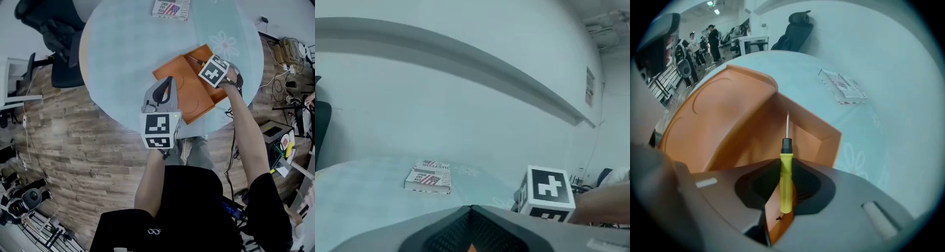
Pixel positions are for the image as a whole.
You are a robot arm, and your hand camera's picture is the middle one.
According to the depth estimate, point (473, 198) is 17.4 inches from the camera.
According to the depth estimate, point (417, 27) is 23.0 inches from the camera.
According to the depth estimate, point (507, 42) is 33.3 inches from the camera.
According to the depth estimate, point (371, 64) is 24.3 inches from the camera.
